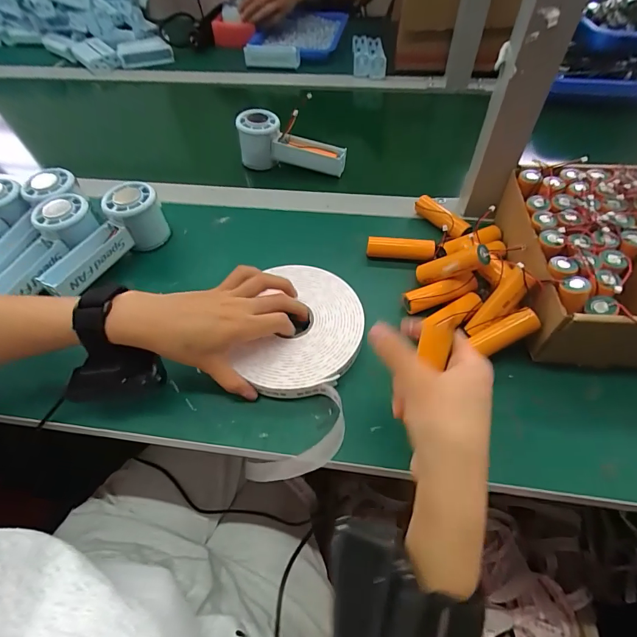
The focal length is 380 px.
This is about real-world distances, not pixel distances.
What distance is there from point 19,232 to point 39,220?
0.145 ft

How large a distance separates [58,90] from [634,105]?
125.7 centimetres

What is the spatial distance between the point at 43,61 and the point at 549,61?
37.14 inches

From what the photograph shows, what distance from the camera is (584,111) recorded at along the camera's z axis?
62.8 cm

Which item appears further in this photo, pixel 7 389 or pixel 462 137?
pixel 462 137

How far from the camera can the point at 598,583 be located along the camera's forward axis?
82.7 centimetres

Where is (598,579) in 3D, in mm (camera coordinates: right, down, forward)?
(614, 572, 830)

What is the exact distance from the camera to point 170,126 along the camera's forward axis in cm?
99.5

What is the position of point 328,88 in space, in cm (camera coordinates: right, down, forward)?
(1.8, -41.6, 68.4)

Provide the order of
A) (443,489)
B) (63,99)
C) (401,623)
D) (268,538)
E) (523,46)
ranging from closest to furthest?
1. (401,623)
2. (443,489)
3. (523,46)
4. (268,538)
5. (63,99)

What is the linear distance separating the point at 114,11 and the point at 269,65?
385 mm

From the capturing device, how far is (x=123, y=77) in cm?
71.7

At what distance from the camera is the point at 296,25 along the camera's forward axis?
0.80 meters

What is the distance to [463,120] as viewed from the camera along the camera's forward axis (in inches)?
26.82

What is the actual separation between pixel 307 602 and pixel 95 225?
1.586ft

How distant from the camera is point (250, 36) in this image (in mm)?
751

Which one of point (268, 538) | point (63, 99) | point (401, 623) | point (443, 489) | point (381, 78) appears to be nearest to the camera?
point (401, 623)

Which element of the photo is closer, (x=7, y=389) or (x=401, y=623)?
(x=401, y=623)

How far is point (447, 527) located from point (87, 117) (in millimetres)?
1253

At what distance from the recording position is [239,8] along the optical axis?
738 millimetres

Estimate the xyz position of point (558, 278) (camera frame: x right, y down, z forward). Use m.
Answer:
(0.195, -0.033, 0.308)

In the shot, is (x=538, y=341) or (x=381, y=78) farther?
(x=381, y=78)

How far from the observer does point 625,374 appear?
334 mm
